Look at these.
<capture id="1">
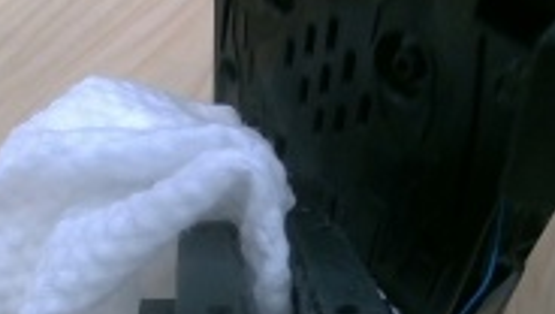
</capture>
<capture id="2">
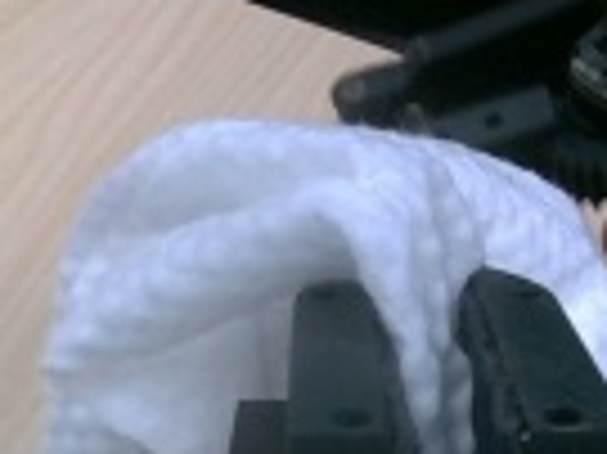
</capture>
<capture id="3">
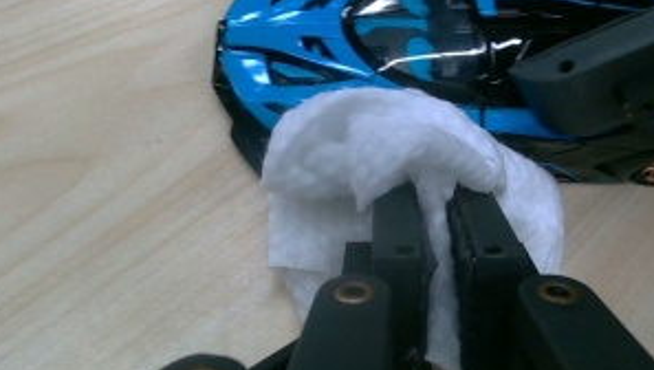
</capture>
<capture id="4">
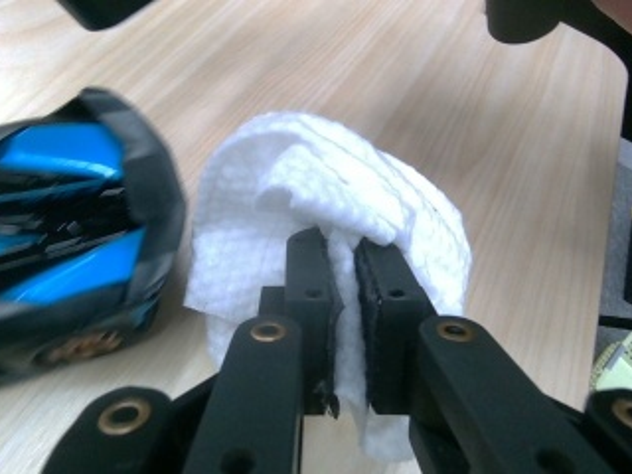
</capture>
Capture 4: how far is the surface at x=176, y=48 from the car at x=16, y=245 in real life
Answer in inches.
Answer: 4.8 inches
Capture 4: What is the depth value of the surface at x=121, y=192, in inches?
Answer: 4.4 inches
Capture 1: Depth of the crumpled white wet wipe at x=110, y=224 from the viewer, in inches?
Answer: 3.7 inches
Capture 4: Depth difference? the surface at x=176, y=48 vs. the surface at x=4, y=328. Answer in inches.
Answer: 3.7 inches
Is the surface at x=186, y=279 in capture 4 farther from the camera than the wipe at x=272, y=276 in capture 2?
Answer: Yes
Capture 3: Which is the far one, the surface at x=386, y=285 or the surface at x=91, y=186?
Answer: The surface at x=91, y=186
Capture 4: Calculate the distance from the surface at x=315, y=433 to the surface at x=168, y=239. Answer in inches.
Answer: 2.7 inches
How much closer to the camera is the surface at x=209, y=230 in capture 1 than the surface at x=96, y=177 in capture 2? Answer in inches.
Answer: 11.2 inches
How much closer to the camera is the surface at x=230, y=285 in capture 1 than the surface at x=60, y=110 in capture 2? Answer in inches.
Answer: 12.9 inches
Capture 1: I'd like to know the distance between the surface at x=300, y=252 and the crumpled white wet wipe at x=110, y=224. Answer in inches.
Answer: 1.1 inches
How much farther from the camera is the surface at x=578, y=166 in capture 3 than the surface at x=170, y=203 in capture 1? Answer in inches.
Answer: 0.9 inches
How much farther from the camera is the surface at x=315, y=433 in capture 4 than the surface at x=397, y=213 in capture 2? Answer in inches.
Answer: 0.9 inches
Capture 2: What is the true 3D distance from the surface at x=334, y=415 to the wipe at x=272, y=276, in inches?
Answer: 1.0 inches
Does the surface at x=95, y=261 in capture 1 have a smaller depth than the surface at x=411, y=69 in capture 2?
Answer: Yes
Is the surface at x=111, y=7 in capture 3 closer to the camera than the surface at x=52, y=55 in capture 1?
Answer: Yes
